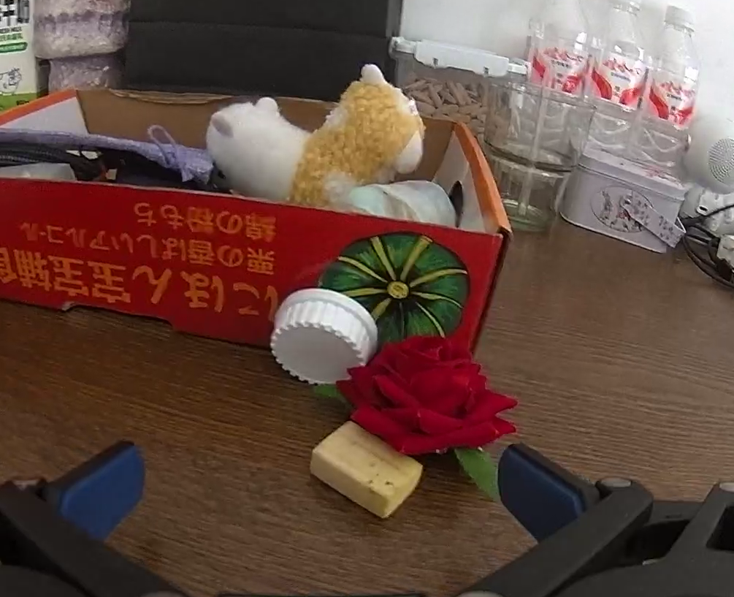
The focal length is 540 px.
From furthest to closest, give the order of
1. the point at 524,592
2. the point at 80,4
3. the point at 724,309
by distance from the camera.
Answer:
1. the point at 80,4
2. the point at 724,309
3. the point at 524,592

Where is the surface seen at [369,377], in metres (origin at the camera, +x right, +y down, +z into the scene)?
(0.001, 0.028, 0.192)

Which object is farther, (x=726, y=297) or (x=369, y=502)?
(x=726, y=297)

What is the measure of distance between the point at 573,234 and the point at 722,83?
0.292 meters

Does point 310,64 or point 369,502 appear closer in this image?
point 369,502

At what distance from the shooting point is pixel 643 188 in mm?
414

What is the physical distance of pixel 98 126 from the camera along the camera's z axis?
0.414 m

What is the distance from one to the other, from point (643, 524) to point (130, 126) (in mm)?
454

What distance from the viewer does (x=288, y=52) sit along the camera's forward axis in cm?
44.3

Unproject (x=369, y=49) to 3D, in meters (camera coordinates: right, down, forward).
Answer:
(0.005, -0.211, 0.427)

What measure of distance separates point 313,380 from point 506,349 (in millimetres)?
104

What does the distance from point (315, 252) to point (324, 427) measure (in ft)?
0.218

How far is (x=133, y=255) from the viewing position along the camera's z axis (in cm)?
21.5

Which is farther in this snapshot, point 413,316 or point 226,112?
point 226,112

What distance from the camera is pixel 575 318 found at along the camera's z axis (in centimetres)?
30.4

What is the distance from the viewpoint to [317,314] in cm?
20.2

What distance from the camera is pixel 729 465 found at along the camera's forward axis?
0.675 feet

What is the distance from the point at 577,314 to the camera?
309 millimetres

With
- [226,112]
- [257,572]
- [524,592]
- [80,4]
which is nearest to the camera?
[524,592]

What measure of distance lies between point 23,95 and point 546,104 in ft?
1.847

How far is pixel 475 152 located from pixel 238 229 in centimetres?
16.4

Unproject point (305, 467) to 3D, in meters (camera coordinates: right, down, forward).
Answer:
(-0.021, 0.059, 0.182)

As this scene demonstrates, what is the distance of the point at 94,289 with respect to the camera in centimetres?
22.6
